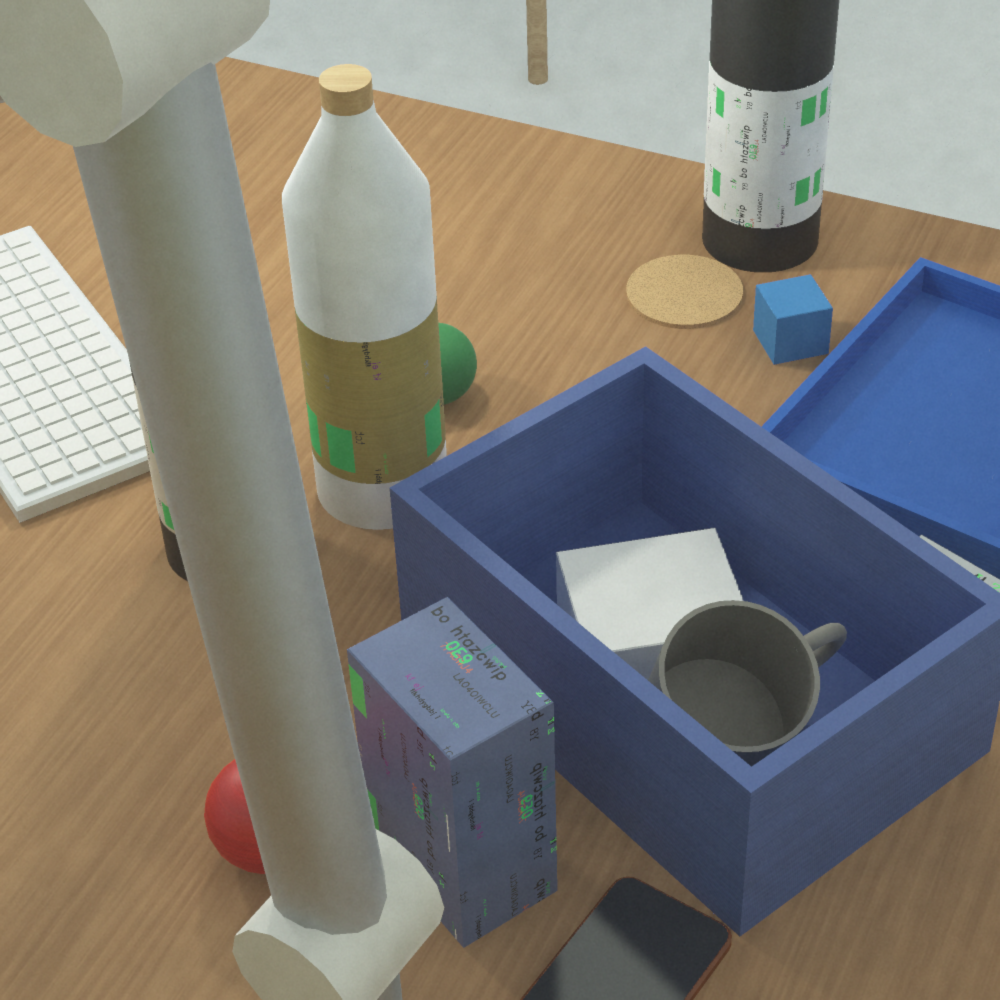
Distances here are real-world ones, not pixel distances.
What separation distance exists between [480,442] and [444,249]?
0.384 metres

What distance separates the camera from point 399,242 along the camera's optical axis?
4.028 ft

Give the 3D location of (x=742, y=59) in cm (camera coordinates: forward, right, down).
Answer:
(145.1, 16.7, -30.4)

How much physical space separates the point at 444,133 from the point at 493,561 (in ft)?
2.099

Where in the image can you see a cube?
[792, 319]

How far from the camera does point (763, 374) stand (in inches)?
58.13

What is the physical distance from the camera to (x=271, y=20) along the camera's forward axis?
10.182 ft

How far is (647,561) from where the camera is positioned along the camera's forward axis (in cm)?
127.2

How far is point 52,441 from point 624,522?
0.393m

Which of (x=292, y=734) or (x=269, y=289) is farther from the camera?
(x=269, y=289)

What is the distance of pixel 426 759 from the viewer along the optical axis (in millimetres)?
1050

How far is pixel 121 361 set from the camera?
148.2cm

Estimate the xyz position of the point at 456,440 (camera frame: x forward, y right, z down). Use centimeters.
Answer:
(143.4, -3.0, -4.1)

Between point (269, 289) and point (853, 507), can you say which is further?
point (269, 289)

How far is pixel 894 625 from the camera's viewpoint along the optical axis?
1215mm

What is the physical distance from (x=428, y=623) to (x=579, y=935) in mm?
189

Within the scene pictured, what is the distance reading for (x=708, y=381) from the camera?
4.832 feet

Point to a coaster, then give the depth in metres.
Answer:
[684,291], 1.544 metres

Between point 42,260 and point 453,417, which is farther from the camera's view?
point 42,260
